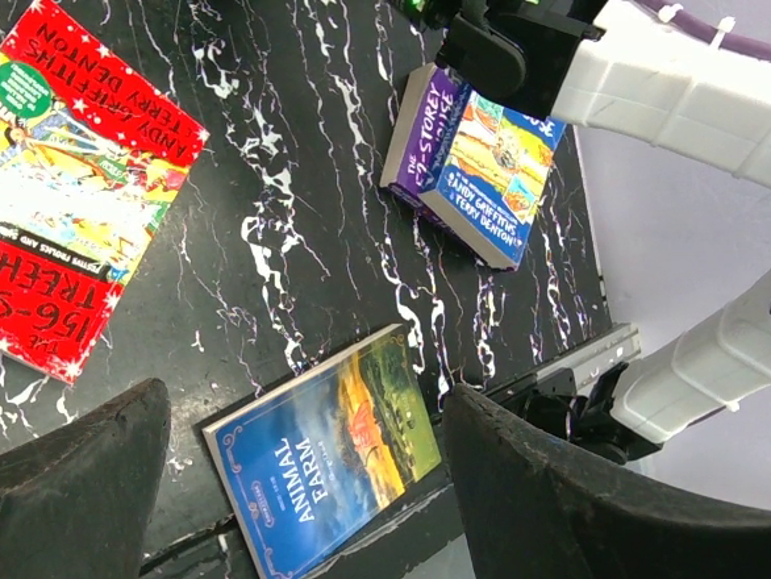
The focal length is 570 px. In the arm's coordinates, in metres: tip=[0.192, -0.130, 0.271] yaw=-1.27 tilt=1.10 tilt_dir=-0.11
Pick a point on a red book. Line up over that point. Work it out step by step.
Red book: pixel (0, 244)
Spot straight below the gripper: (60, 376)
Error right in the image ~ -0.036 m
Error up in the image ~ 0.073 m
Image right, in the arm's axes = (cos(yaw), sin(yaw)) = (cos(-1.27), sin(-1.27)) = (0.296, -0.955)
Image up, in the arm's axes = (-sin(yaw), cos(yaw)) = (0.955, 0.296)
Move = error right * image right + error up * image up = -0.036 * (0.296, -0.955) + 0.073 * (0.955, 0.296) = (0.059, 0.056) m
Target = tip + move = (0.192, -0.130) + (0.059, 0.056) = (0.251, -0.074) m
Distance to move = sqrt(0.059**2 + 0.056**2) = 0.081 m
Lined up before moving (within 0.02 m)? 0.081 >= 0.02, so no
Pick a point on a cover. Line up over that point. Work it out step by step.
Cover: pixel (325, 450)
Spot straight below the gripper: (60, 376)
Error right in the image ~ 0.209 m
Error up in the image ~ -0.063 m
Image right, in the arm's axes = (cos(yaw), sin(yaw)) = (cos(-1.27), sin(-1.27)) = (0.296, -0.955)
Image up, in the arm's axes = (-sin(yaw), cos(yaw)) = (0.955, 0.296)
Move = error right * image right + error up * image up = 0.209 * (0.296, -0.955) + (-0.063) * (0.955, 0.296) = (0.002, -0.218) m
Target = tip + move = (0.192, -0.130) + (0.002, -0.218) = (0.194, -0.348) m
Distance to move = sqrt(0.002**2 + (-0.218)**2) = 0.218 m
Lined up before moving (within 0.02 m)? 0.218 >= 0.02, so no
